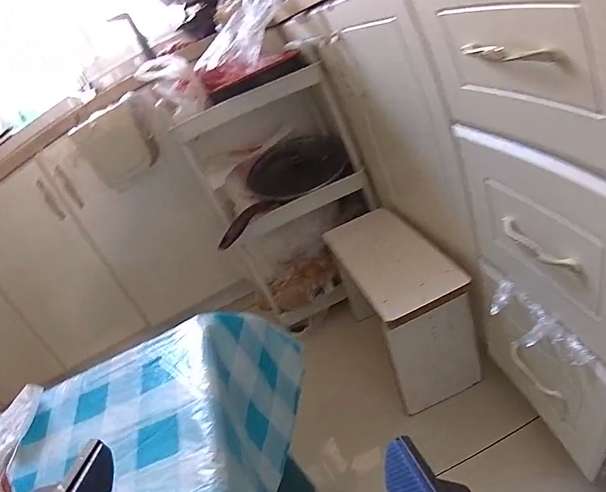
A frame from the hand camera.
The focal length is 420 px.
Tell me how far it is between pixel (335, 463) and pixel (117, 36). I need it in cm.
~162.6 cm

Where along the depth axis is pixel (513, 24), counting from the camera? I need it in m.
~0.325 m

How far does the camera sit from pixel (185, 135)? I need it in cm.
~87.1 cm

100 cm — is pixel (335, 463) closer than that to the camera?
yep

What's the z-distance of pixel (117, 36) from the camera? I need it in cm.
~140.7 cm

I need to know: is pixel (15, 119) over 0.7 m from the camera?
yep

